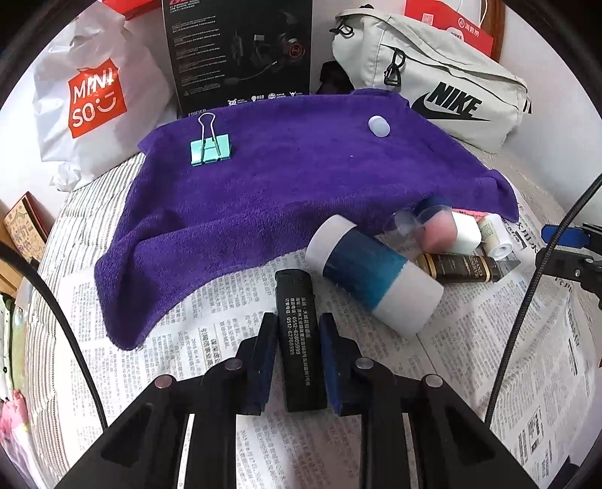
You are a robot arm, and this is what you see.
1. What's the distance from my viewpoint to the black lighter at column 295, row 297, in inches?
4.9
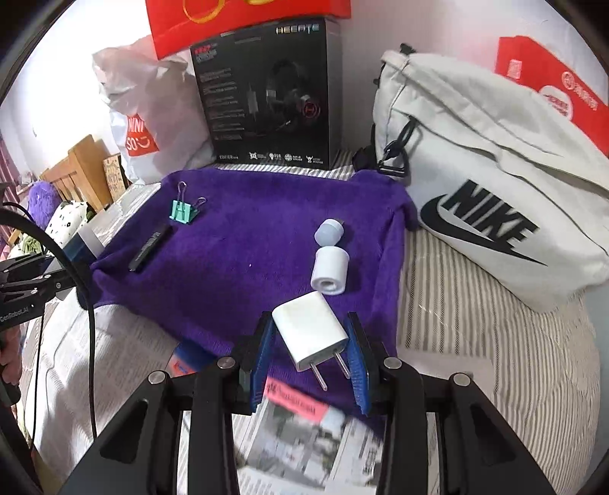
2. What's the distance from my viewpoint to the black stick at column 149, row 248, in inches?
9.5
